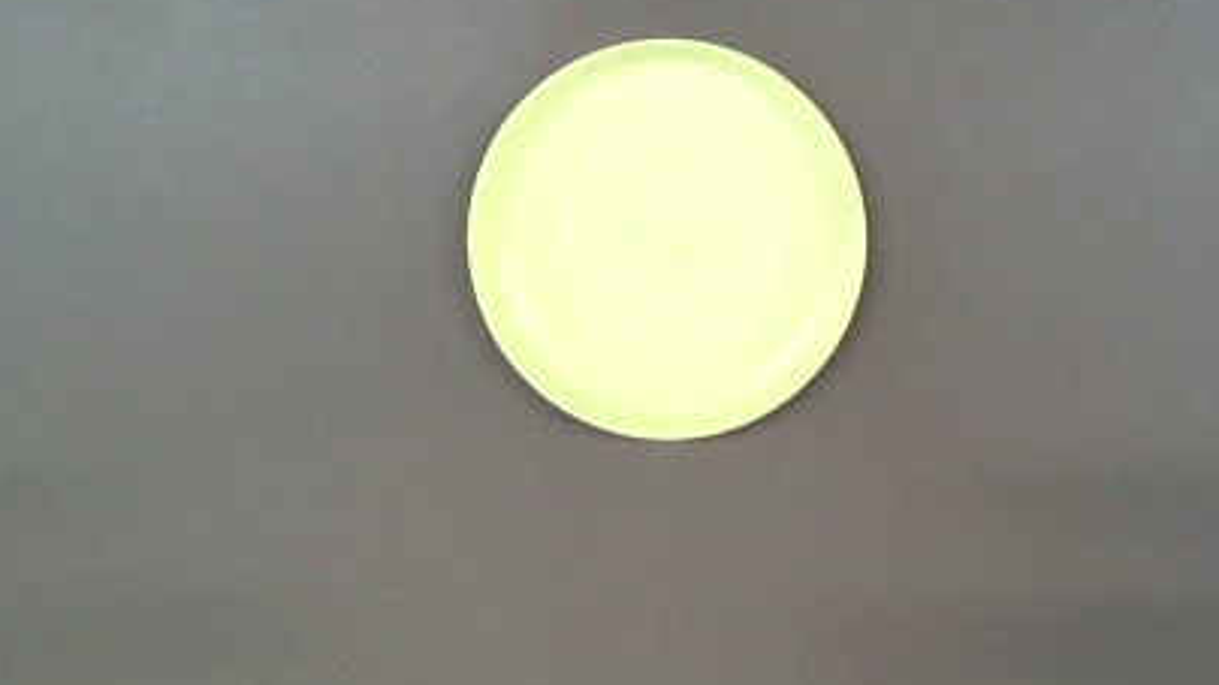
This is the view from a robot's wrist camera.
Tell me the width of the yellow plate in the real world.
0.184 m.
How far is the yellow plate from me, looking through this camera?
0.550 m.
